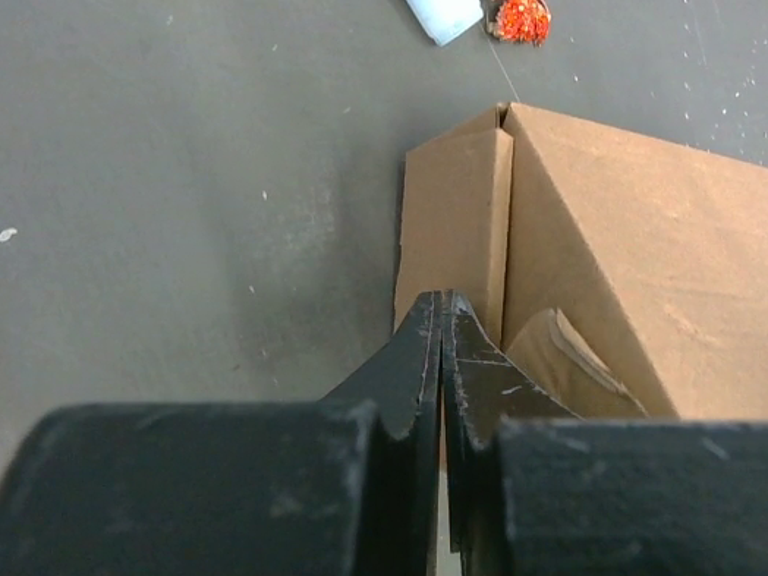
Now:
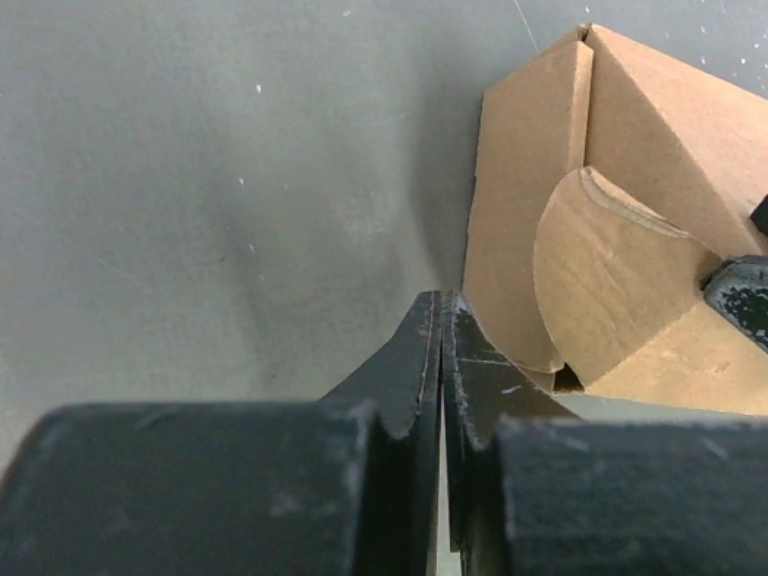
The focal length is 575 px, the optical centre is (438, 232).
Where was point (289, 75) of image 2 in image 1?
[293, 179]
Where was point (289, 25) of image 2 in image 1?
[291, 129]
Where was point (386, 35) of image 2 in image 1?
[384, 128]
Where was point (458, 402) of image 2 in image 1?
on the gripper
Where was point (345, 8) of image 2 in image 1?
[344, 105]
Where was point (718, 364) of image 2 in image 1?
hidden
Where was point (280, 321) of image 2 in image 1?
hidden
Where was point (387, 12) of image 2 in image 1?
[385, 104]
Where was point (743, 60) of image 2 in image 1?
[724, 111]
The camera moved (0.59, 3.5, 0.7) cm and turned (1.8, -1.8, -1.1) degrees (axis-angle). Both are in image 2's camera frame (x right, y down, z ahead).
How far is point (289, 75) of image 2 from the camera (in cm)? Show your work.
In image 1: (293, 179)
Lens distortion: small
With the camera's turn undone = (293, 179) rotated by (-1.8, 1.8, 1.1) degrees = (313, 195)
Parallax in y = 195 - 75 = 120 px
Pixels from centre = 195 - 232 = -37 px
Depth = (focal length × move down - pixels from centre × move ahead) / parallax = (575 × 3.5 - (-37) × 0.7) / 120 = (2012.5 - (-25.9)) / 120 = 2038.4 / 120 = 17.0 cm
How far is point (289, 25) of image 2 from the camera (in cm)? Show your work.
In image 1: (291, 129)
Lens distortion: small
With the camera's turn undone = (291, 129) rotated by (-1.8, 1.8, 1.1) degrees = (313, 146)
Parallax in y = 146 - 25 = 121 px
Pixels from centre = 146 - 232 = -86 px
Depth = (focal length × move down - pixels from centre × move ahead) / parallax = (575 × 3.5 - (-86) × 0.7) / 121 = (2012.5 - (-60.2)) / 121 = 2072.7 / 121 = 17.1 cm
